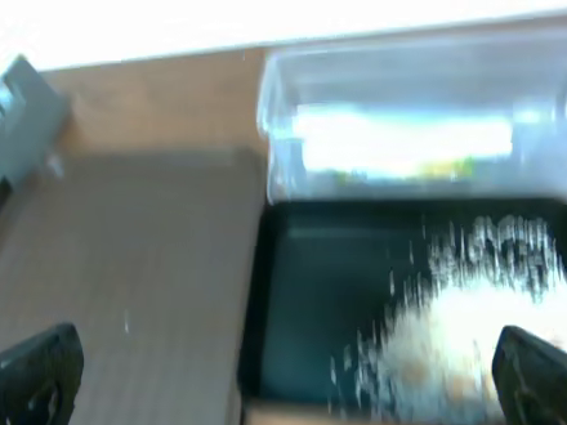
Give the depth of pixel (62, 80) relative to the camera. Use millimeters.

About 653 millimetres from the camera.

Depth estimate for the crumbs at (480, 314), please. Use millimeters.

Somewhere near 338 millimetres.

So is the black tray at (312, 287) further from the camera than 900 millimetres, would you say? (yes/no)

no

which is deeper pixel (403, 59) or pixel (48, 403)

Pixel (403, 59), by depth.

